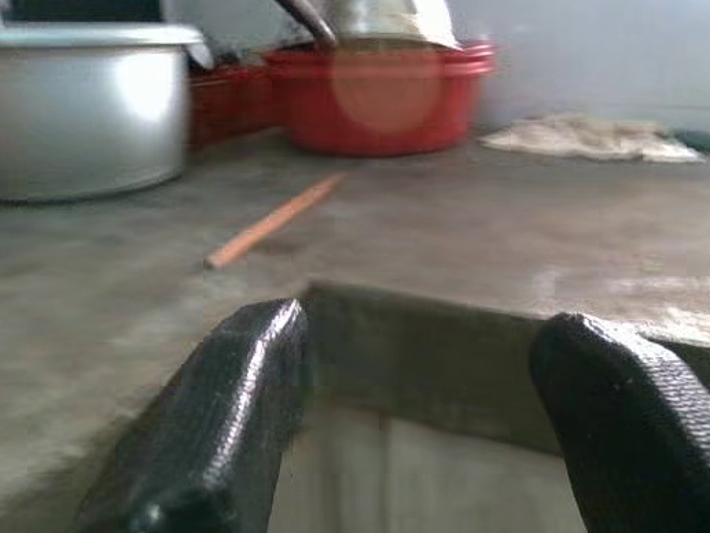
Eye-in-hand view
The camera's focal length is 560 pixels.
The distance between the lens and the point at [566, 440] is 87 millimetres.
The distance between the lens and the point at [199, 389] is 68 millimetres.
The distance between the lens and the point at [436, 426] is 305 millimetres.
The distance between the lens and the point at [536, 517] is 324 millimetres.
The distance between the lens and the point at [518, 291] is 278 millimetres.
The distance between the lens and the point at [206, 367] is 72 millimetres.
